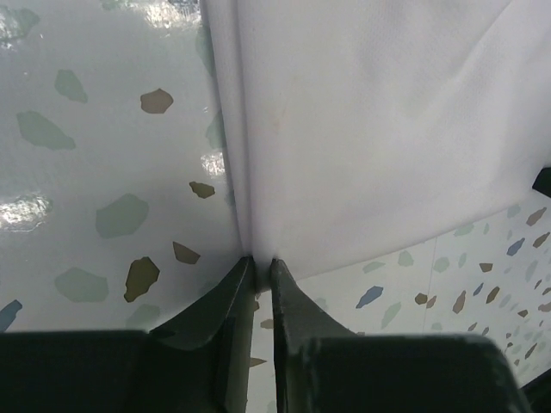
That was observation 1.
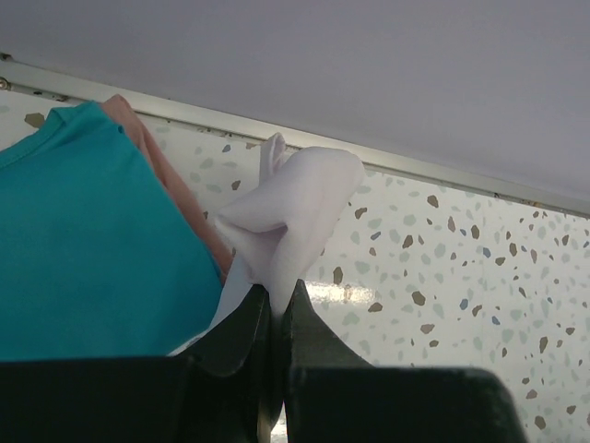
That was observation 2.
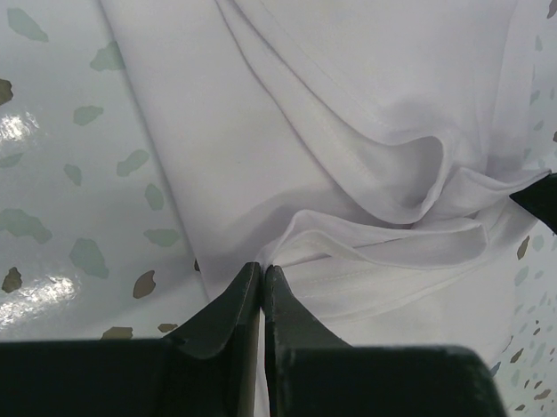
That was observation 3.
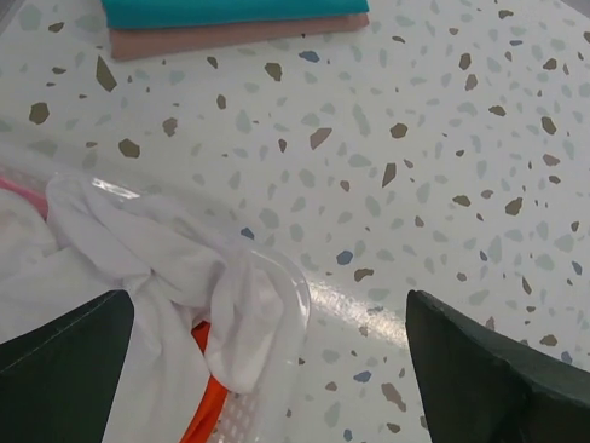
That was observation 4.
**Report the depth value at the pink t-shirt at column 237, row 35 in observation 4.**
Roughly 416 mm

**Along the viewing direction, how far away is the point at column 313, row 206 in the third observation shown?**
Roughly 176 mm

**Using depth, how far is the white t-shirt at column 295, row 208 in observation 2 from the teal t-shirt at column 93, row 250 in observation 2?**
Roughly 220 mm

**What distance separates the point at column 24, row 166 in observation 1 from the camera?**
Roughly 102 mm

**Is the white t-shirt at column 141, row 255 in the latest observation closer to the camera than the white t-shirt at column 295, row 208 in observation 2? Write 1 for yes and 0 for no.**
0

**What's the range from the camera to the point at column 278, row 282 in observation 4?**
Roughly 302 mm

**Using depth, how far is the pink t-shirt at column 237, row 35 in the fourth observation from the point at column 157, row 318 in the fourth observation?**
Roughly 264 mm

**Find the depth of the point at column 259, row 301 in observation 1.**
Roughly 107 mm

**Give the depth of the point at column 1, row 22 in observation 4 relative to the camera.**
Roughly 387 mm

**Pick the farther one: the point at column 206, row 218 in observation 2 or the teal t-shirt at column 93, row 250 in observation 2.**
The point at column 206, row 218 in observation 2

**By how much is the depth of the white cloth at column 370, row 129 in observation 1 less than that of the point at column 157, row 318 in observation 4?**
130 mm

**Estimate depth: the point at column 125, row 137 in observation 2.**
Roughly 275 mm

